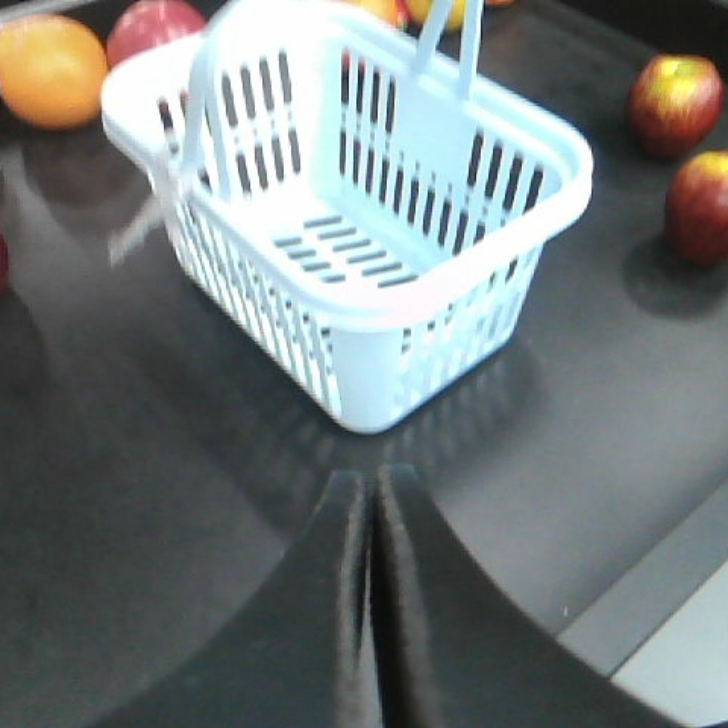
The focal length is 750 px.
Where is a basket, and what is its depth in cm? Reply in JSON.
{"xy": [417, 357], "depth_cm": 42.0}
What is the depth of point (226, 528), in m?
0.430
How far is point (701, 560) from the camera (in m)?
0.412
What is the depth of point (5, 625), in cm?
39.1
